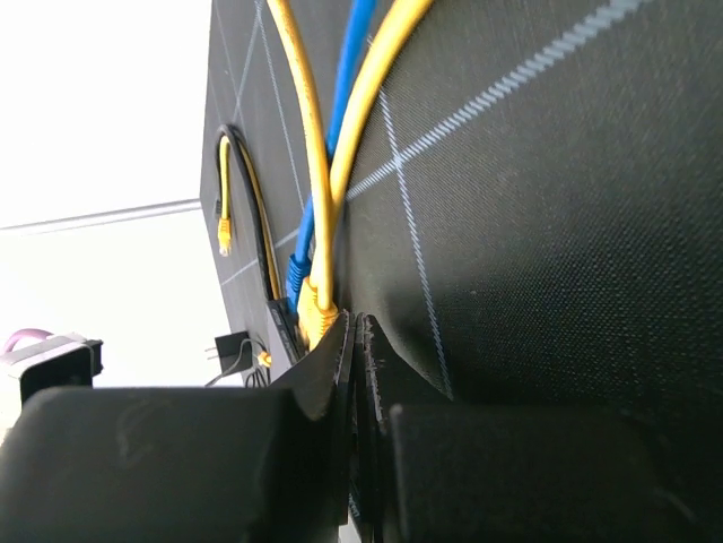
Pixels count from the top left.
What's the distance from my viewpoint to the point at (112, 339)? 87.8 cm
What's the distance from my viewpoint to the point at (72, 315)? 85.9 cm
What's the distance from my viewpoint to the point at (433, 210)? 11.3 cm
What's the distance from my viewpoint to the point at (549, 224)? 7.9 cm
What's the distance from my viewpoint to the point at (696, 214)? 5.6 cm
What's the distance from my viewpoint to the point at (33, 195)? 71.0 cm
